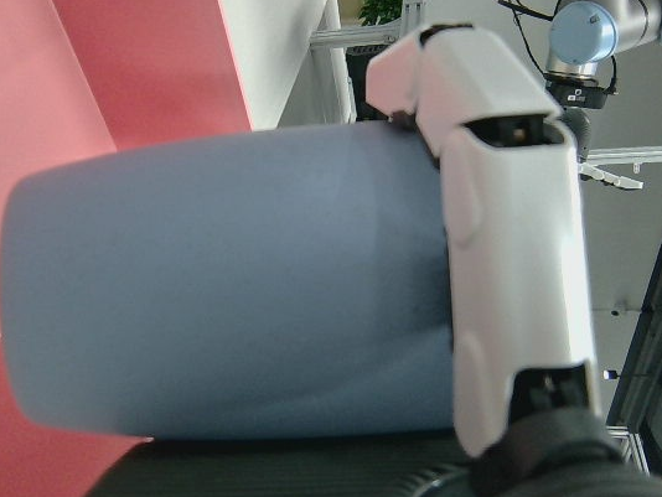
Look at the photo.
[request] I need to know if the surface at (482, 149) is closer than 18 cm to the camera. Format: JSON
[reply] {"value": true}
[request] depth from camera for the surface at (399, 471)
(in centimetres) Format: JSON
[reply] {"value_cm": 9.5}
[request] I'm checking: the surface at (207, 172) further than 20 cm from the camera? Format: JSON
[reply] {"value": false}
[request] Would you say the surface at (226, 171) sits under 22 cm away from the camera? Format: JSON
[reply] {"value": true}
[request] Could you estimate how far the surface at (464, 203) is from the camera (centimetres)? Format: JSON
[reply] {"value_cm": 8.2}
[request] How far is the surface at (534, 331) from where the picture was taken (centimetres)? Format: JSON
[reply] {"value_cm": 7.5}
